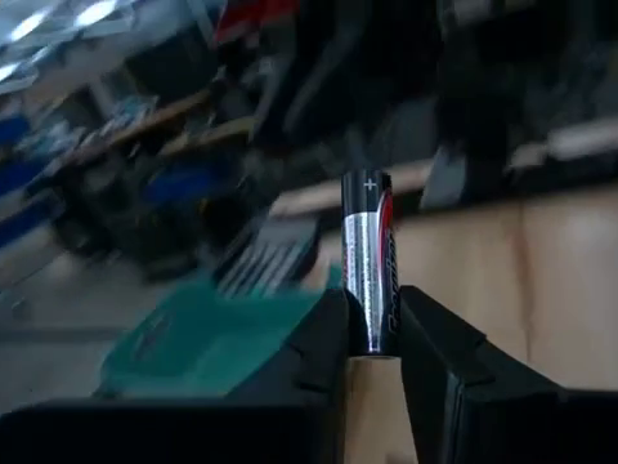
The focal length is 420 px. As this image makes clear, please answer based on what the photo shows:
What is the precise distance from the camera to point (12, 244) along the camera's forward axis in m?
3.83

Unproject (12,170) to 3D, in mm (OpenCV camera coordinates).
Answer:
(-2682, -553, 3834)

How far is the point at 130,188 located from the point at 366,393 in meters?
3.38

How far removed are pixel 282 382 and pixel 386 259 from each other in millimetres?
53

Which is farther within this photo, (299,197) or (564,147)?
(299,197)

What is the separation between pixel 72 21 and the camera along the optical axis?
14.119 ft

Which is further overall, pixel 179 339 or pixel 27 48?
pixel 27 48

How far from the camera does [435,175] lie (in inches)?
22.27

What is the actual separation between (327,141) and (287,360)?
12.6 cm

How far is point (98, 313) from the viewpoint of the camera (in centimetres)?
286.2

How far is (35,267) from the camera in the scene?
13.337 feet

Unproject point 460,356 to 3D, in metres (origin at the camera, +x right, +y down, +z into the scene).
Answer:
(0.025, 0.020, 0.067)

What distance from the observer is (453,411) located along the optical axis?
0.203ft

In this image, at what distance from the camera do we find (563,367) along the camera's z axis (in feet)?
0.89

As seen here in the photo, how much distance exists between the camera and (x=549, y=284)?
0.34 m

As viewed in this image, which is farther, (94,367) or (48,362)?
(48,362)

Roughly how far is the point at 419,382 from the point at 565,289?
316 millimetres

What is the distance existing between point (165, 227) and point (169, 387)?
2524 millimetres

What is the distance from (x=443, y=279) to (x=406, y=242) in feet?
0.32

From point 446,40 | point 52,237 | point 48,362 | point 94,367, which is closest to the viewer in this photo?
point 446,40

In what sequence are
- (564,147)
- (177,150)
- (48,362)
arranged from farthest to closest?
(177,150)
(48,362)
(564,147)

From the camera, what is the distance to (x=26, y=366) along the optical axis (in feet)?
8.39

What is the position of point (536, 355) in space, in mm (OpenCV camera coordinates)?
(161, 87, 287)
